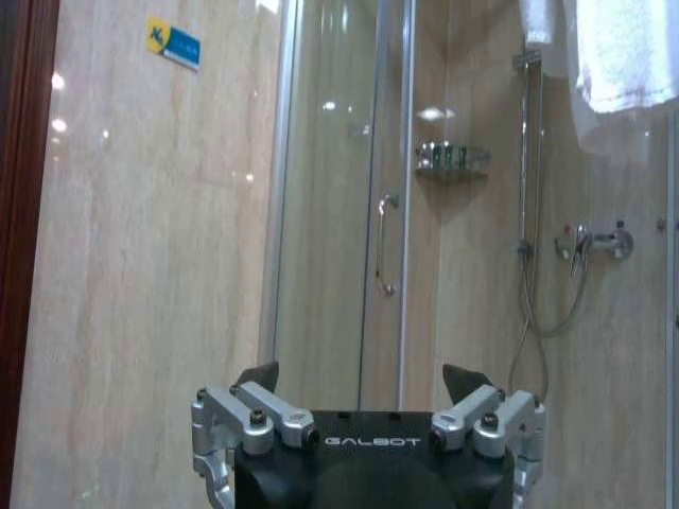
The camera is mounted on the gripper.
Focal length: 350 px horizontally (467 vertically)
(1) I want to know how far the spot at pixel (379, 130) is from the camera.
A: 13.0 inches
B: 19.6 inches
C: 29.4 inches
D: 44.1 inches
Solution: C
(2) Note to self: check how much farther the spot at pixel (535, 65) is from the camera than the spot at pixel (45, 378).
A: 24.1 inches
B: 37.7 inches
Solution: A
(3) Less than 20 inches from the camera: is that where the spot at pixel (576, 249) is?
A: Yes
B: No
Solution: B
